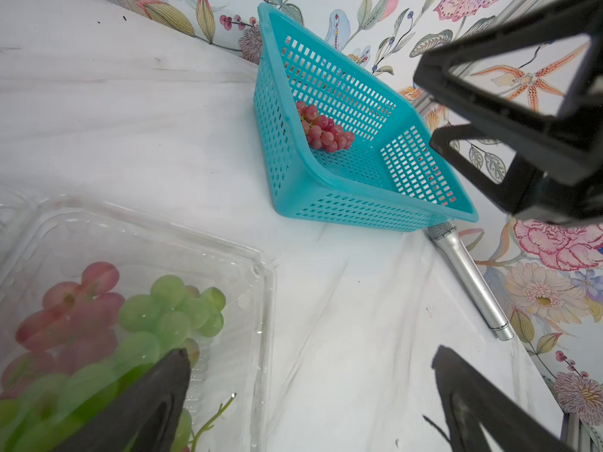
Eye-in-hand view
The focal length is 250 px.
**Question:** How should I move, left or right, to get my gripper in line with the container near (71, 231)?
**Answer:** left

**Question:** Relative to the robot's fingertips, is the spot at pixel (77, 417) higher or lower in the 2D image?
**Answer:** lower

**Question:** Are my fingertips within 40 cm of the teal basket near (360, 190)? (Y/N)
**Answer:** Y

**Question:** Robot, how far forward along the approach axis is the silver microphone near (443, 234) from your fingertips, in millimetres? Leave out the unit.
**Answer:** 347

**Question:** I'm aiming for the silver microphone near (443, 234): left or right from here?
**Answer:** right

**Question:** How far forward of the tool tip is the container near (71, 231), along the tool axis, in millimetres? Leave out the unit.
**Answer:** 90

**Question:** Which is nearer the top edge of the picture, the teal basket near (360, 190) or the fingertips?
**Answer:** the teal basket near (360, 190)

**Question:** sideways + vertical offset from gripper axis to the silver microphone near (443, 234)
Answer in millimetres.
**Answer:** right by 242; down by 147

